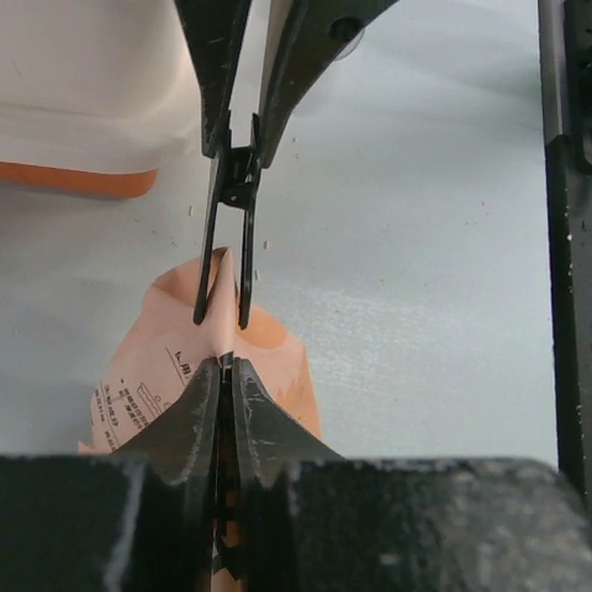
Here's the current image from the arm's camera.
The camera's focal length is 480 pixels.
the black clip at [236, 167] L-R distance from jaws (cm): 0.2 to the right
gripper advance to level with the black clip at [236, 167] (cm): 6.3
